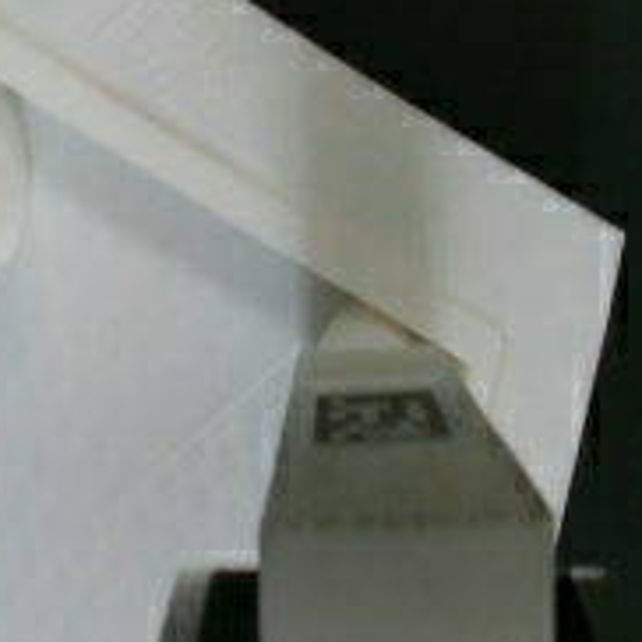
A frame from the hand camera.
Looking at this photo, would you say the tray seen at column 481, row 231 is nearer to the camera than the point at column 622, row 576? Answer: Yes.
How far is the point at column 114, row 164 from me, looking through this camera (mm)? Answer: Approx. 154 mm.
Give me the depth of the point at column 492, row 382. (in mm) Answer: Approx. 126 mm.
distance camera the point at column 1, row 5
(in mm) Answer: Approx. 126 mm.
